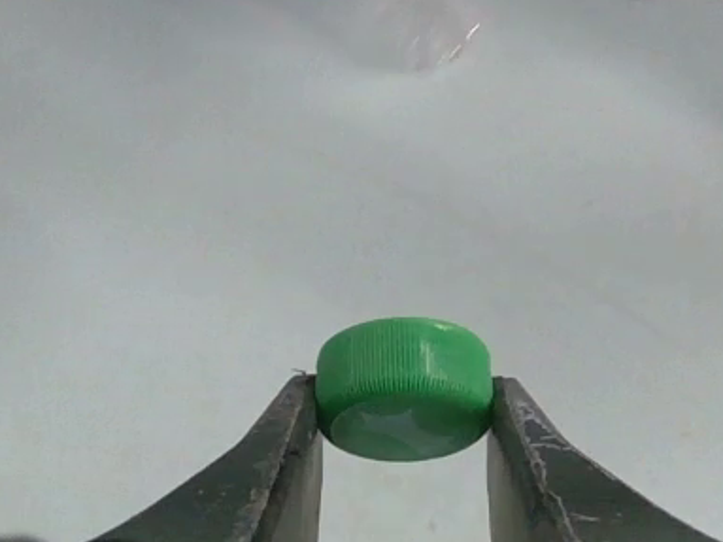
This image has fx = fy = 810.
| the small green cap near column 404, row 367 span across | 1.1 in |
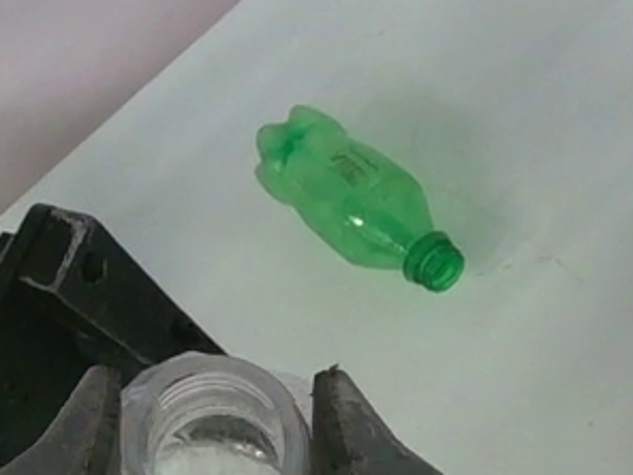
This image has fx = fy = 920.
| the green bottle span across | 2.3 in |
